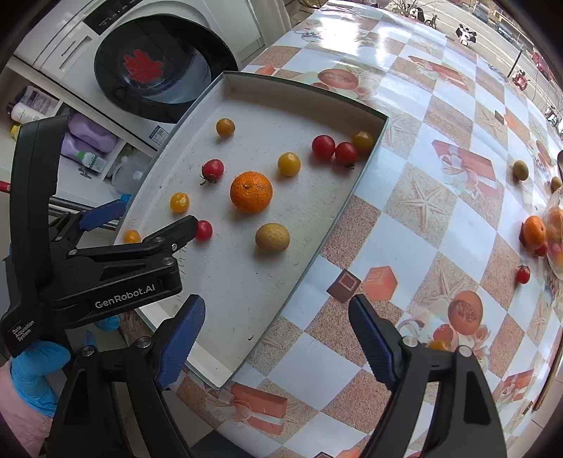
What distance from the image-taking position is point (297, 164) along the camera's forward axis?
185 millimetres

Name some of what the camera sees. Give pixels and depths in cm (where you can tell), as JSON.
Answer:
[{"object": "small red tomato", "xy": [523, 274]}, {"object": "brownish fruit", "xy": [271, 237], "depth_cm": 17.2}, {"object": "orange", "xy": [251, 192], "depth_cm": 17.3}]

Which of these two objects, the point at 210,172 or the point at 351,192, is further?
the point at 210,172

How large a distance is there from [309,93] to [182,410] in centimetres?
39.3

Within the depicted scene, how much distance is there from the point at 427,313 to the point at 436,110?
0.755ft

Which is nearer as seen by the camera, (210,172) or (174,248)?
(174,248)

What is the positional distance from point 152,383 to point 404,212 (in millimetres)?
211

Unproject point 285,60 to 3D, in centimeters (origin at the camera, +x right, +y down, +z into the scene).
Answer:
(1.4, -26.1, 23.3)

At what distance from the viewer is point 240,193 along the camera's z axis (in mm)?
175

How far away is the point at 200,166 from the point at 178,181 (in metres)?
0.033

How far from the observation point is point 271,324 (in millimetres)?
157

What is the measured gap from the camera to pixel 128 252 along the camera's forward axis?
3.86 inches

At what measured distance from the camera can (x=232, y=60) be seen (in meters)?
0.386

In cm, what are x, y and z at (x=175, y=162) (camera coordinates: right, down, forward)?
(-12.7, -9.9, 24.0)

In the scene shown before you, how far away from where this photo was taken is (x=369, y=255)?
0.175 metres

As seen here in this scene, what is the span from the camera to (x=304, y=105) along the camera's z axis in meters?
0.203

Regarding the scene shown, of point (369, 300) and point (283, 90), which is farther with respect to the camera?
point (283, 90)

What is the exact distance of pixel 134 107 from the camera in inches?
22.11
